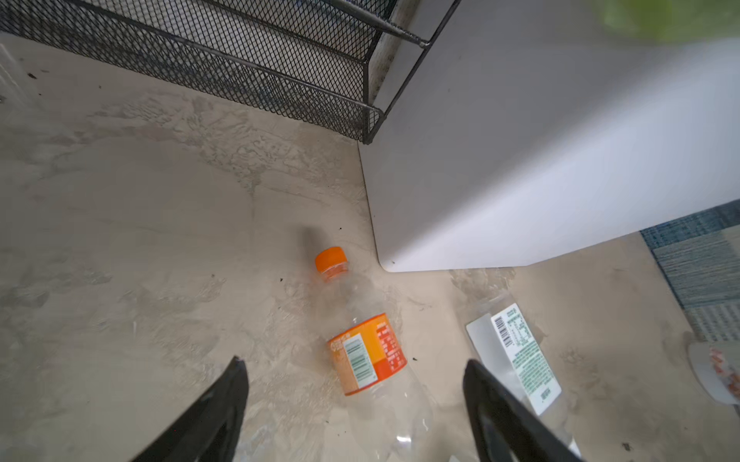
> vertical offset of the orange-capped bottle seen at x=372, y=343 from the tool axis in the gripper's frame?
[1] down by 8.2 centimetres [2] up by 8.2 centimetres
[1] down by 8.2 centimetres
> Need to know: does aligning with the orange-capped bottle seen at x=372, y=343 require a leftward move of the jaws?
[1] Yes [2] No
[2] No
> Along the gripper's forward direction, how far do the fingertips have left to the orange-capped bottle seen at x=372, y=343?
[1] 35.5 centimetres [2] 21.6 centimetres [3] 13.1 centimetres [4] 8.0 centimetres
[4] 8.0 centimetres
